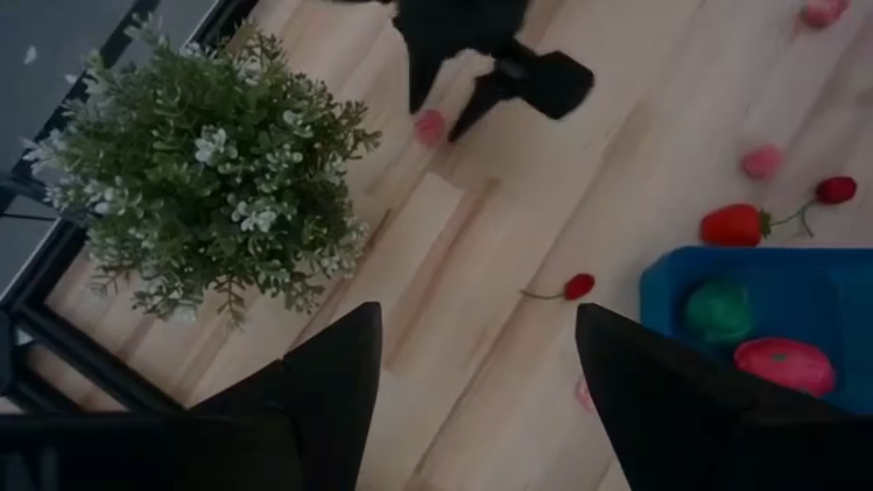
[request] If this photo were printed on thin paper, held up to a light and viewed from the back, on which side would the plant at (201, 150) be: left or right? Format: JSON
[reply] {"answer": "right"}
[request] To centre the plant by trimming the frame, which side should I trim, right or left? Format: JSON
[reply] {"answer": "right"}
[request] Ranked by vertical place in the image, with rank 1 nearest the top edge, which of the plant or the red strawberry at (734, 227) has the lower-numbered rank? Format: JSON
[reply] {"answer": "the plant"}
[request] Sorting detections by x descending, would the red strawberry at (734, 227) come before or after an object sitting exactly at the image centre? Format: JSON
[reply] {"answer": "before"}
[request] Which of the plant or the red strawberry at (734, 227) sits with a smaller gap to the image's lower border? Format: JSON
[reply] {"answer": "the red strawberry"}
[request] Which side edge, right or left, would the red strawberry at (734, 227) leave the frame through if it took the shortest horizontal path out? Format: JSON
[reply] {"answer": "right"}
